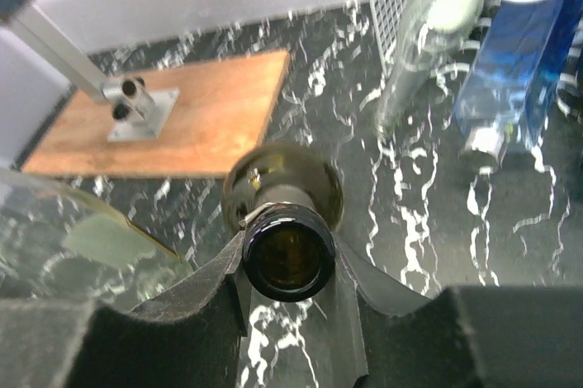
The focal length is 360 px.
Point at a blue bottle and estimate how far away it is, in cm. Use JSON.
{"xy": [504, 99], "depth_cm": 30.8}
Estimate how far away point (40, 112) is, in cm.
71.5
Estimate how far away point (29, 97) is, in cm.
70.8
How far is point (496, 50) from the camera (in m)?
0.338
